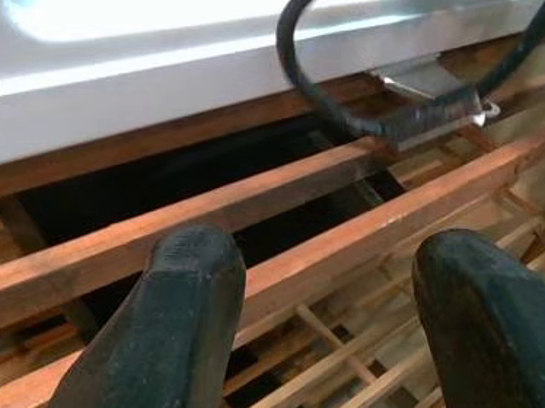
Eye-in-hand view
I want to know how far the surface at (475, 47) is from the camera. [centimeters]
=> Seen from the camera, the surface at (475, 47) lies at a depth of 32.2cm.
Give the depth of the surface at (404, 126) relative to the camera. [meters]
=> From where the picture was taken, the surface at (404, 126) is about 0.237m away.
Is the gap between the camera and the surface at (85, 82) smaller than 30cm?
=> yes
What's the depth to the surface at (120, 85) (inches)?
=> Relative to the camera, the surface at (120, 85) sits at a depth of 6.9in.
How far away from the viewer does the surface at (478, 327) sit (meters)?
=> The surface at (478, 327) sits 0.072m from the camera.
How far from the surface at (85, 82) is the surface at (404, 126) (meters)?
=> Straight-line distance, the surface at (404, 126) to the surface at (85, 82): 0.127m.
